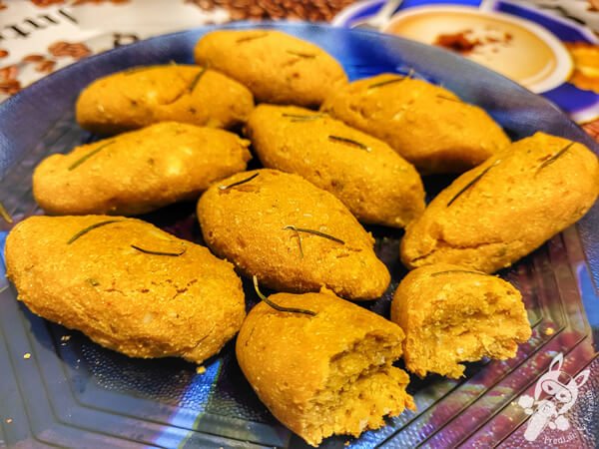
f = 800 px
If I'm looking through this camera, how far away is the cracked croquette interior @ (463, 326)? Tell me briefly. The cracked croquette interior @ (463, 326) sits 25.2 cm from the camera.
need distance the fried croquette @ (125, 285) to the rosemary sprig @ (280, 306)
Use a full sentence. As the crow flies, the fried croquette @ (125, 285) to the rosemary sprig @ (280, 306) is 4.7 cm.
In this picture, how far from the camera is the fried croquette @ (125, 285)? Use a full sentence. The photo places the fried croquette @ (125, 285) at a depth of 24.3 cm.
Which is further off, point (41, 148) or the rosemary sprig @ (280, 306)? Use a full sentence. Given point (41, 148) and the rosemary sprig @ (280, 306), the farther one from the lens is point (41, 148).
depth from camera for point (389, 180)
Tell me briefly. Measured from the camera, point (389, 180) is 28.2 cm away.
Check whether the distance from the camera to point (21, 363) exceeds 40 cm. Nope.
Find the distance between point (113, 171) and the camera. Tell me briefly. Looking through the camera, point (113, 171) is about 27.9 cm away.
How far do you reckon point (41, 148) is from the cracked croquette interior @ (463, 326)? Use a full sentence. Measured in 3D, the distance from point (41, 148) to the cracked croquette interior @ (463, 326) is 17.7 cm.
